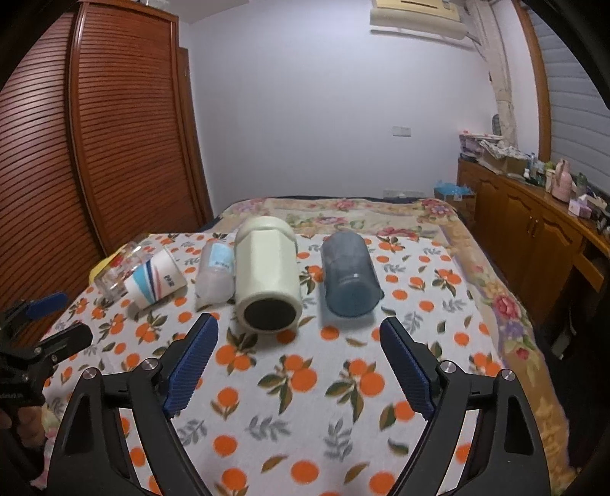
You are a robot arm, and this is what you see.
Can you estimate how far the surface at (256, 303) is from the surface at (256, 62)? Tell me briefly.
About 2.34 m, straight-line.

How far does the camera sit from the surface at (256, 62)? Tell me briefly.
Estimated at 1.63 m.

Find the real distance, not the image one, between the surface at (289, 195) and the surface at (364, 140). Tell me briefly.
Around 0.90 m.

